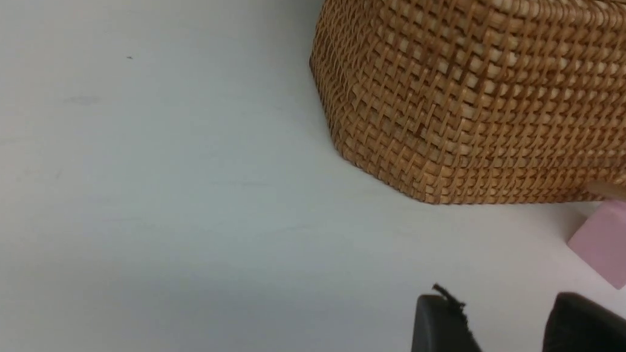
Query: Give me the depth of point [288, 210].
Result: 27.7 cm
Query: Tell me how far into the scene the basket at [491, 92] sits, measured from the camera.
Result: 25.7 cm
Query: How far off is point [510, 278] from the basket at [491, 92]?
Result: 9.5 cm
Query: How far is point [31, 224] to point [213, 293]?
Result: 8.5 cm
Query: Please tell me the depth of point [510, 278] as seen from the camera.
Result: 28.1 cm
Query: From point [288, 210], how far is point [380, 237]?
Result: 4.9 cm
